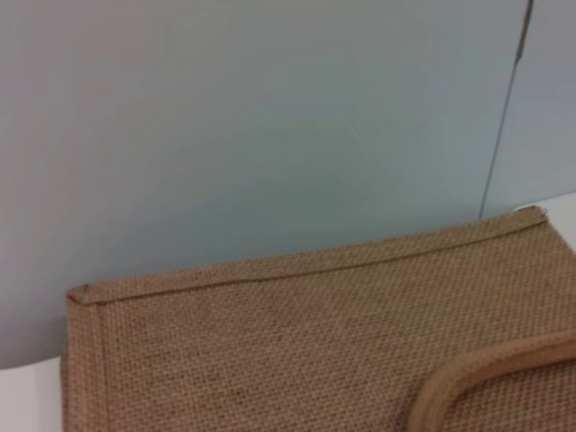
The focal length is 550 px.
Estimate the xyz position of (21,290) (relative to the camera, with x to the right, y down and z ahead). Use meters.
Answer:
(-0.131, 0.036, 0.279)

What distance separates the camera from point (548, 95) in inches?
14.98

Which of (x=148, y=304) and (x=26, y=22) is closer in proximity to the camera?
(x=26, y=22)

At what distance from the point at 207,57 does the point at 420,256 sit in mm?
157

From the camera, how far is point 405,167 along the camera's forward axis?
0.347 m

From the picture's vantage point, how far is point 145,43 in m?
0.247

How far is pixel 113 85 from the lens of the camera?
250mm

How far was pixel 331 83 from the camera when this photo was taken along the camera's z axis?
0.972 feet

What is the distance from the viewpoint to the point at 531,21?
343 millimetres

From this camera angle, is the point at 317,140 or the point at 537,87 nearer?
the point at 317,140

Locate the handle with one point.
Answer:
(477, 377)

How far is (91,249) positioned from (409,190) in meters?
0.198

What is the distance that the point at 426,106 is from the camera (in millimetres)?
332

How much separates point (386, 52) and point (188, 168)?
0.125 m

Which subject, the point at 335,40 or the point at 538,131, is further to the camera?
the point at 538,131

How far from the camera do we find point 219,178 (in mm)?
296

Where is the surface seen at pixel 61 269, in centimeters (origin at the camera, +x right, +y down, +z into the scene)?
(-11.3, 2.6, 28.3)

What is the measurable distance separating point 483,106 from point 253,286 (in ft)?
0.629
